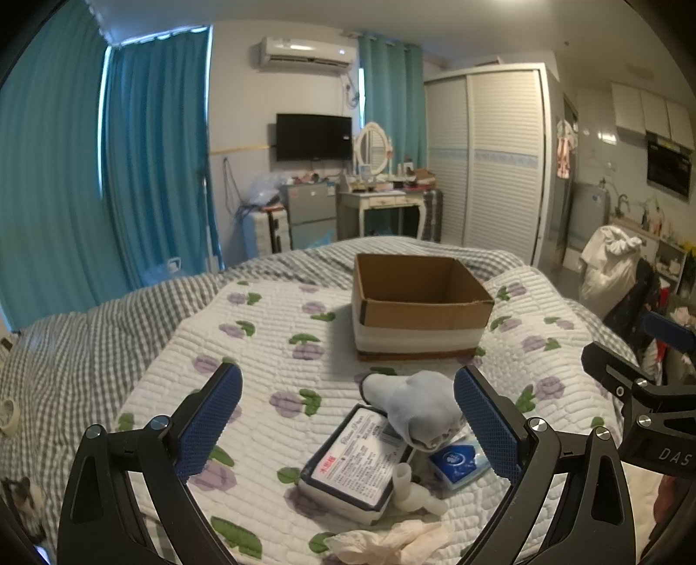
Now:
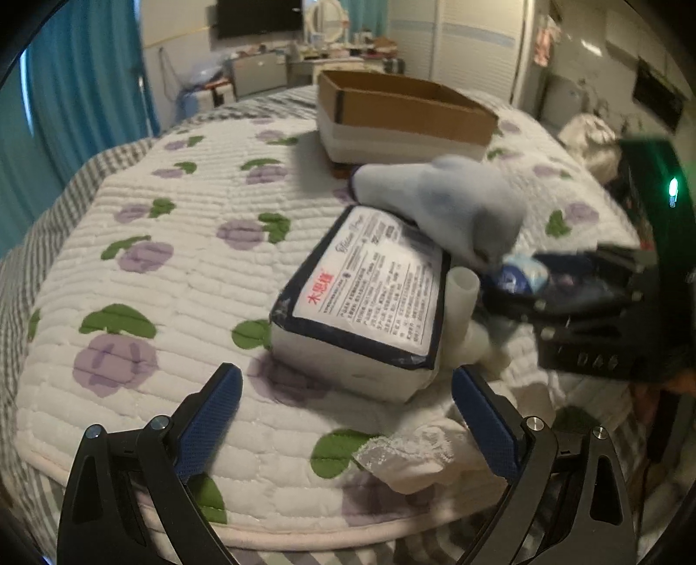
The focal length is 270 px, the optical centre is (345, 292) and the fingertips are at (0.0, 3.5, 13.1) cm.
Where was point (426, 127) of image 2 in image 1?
[429, 324]
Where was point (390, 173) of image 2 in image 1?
[382, 384]
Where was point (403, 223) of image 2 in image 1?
[386, 423]
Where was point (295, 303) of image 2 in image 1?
[313, 470]
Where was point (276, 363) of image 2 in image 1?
[300, 494]
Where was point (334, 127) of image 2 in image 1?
[359, 326]
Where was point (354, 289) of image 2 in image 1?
[345, 467]
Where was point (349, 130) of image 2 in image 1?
[369, 329]
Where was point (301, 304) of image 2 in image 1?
[316, 472]
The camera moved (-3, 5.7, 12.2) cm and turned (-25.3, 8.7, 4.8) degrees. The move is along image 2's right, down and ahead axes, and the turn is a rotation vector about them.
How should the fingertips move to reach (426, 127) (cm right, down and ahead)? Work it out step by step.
Same point in image 1: (429, 324)
Lens distortion: too large to triangulate
Depth ≈ 25.1 cm
Right of the camera ≈ 9.2 cm
Down from the camera ≈ -18.5 cm
Offset = (right, down, depth) - fingertips = (9.2, -18.5, 25.1) - (0.0, 3.5, 13.1) = (9.2, -22.0, 12.0) cm
Between the fingers? no
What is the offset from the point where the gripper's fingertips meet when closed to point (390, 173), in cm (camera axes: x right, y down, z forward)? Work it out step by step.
Same point in image 1: (382, 384)
Lens distortion: too large to triangulate
Depth ≈ 17.3 cm
Right of the camera ≈ 3.2 cm
Down from the camera ≈ -8.3 cm
Offset = (right, down, depth) - fingertips = (3.2, -8.3, 17.3) - (0.0, 3.5, 13.1) = (3.2, -11.8, 4.2) cm
Between the fingers? no
